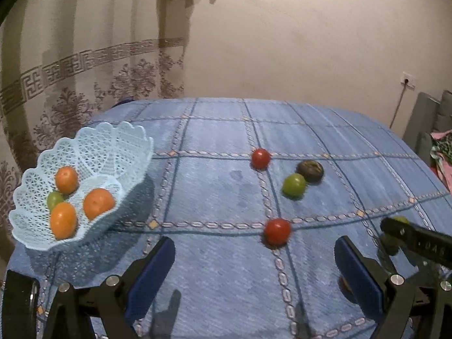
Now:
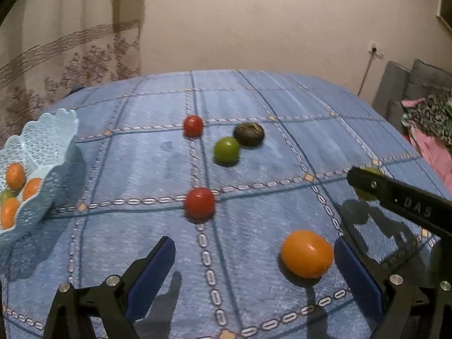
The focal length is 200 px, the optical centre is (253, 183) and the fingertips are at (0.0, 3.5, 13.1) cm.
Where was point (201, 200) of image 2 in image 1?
[280, 230]
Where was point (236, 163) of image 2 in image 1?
[302, 197]
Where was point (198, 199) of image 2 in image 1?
[277, 228]
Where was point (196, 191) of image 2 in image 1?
[275, 221]
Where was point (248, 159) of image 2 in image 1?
[311, 194]
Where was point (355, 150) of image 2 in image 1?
[395, 189]
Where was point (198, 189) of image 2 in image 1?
[277, 220]
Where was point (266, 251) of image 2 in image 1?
[329, 274]
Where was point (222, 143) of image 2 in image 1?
[291, 179]
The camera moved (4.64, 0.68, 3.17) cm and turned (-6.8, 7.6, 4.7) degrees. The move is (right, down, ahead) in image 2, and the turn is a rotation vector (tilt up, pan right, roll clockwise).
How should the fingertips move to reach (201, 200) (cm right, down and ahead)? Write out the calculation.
Same point in image 1: (280, 230)
Lens distortion: small
Corrected for the turn = (280, 230) rotated by (6.8, -7.6, -4.7) degrees = (256, 204)
Disparity in x = 256 - 201 = 55 px
Pixels from centre = 256 - 253 = 3 px
Depth = (focal length × move right - pixels from centre × move ahead) / disparity = (200 × 4.64 - 3 × 3.17) / 55 = (928 - 9.51) / 55 = 918.49 / 55 = 16.7 cm
Right of the camera = (x - centre x) × depth / focal length = (201 - 253) × 16.7 / 200 = -4.3 cm
Down from the camera = (y - centre y) × depth / focal length = (200 - 183) × 16.7 / 200 = 1.4 cm
From the fingertips = (right, down, depth) - fingertips = (-4.3, 1.4, 16.7) - (0.0, 3.5, 13.1) = (-4.3, -2.1, 3.6) cm
Between the fingers? no
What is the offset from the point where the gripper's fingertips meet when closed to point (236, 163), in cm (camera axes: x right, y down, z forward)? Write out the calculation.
Same point in image 1: (302, 197)
Lens distortion: small
Corrected for the turn = (302, 197) rotated by (6.8, -7.6, -4.7) degrees = (275, 170)
Disparity in x = 275 - 236 = 39 px
Pixels from centre = 275 - 253 = 22 px
Depth = (focal length × move right - pixels from centre × move ahead) / disparity = (200 × 4.64 - 22 × 3.17) / 39 = (928 - 69.74) / 39 = 858.26 / 39 = 22.0 cm
Right of the camera = (x - centre x) × depth / focal length = (236 - 253) × 22.0 / 200 = -1.9 cm
Down from the camera = (y - centre y) × depth / focal length = (163 - 183) × 22.0 / 200 = -2.2 cm
From the fingertips = (right, down, depth) - fingertips = (-1.9, -2.2, 22.0) - (0.0, 3.5, 13.1) = (-1.9, -5.7, 8.9) cm
Between the fingers? no
